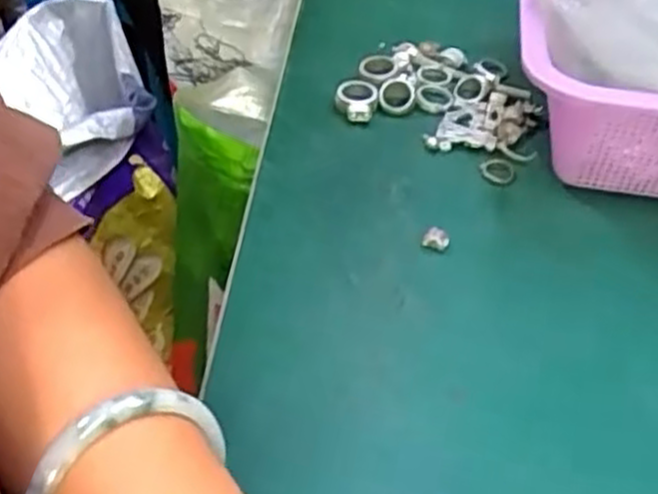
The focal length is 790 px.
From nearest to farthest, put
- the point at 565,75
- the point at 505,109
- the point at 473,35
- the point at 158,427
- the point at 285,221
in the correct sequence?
the point at 158,427, the point at 565,75, the point at 285,221, the point at 505,109, the point at 473,35

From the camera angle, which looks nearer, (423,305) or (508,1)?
(423,305)

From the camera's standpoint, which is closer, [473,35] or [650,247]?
[650,247]

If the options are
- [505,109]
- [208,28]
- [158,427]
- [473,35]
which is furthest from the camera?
[208,28]

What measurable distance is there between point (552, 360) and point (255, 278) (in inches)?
5.68

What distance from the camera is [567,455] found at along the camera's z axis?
1.065 ft

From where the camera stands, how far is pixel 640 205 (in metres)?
0.433

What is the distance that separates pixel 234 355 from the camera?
1.173 ft

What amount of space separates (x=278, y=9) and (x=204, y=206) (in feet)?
0.727

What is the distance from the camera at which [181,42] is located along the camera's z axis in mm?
772

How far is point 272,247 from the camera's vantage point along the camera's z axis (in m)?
0.402

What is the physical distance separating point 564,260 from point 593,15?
0.125 m

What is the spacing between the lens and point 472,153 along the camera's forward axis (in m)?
0.458

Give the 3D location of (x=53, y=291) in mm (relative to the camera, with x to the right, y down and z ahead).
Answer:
(-96, 15, 279)

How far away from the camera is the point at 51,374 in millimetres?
260

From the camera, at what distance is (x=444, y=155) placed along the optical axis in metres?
0.457

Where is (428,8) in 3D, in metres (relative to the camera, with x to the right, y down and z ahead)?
(0.076, -0.181, 0.590)

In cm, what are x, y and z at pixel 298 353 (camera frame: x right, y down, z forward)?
(-1.4, 4.7, 35.8)

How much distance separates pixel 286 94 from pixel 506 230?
169 millimetres

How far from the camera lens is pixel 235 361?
355 millimetres

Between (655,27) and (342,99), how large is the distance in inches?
7.25

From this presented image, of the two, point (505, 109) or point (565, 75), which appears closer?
point (565, 75)

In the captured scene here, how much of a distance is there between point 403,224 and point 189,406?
0.182 meters
